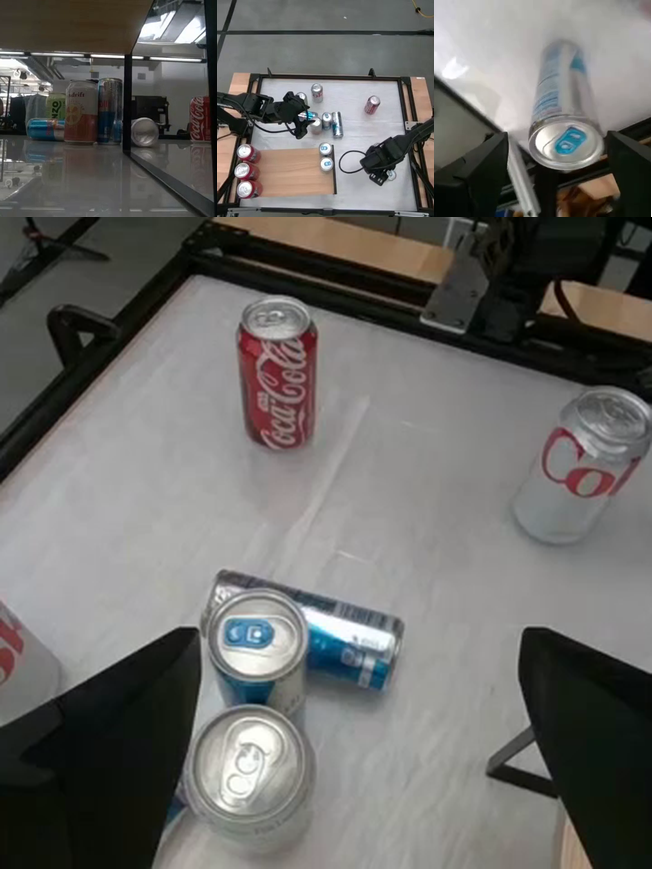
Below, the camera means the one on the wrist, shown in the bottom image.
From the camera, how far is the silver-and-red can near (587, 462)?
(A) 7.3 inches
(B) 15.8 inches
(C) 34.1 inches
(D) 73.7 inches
(B)

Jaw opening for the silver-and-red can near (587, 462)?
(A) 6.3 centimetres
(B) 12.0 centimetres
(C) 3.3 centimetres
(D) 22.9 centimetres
(A)

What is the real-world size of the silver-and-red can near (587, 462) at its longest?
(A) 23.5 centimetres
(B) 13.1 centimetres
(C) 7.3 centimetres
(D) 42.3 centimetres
(B)

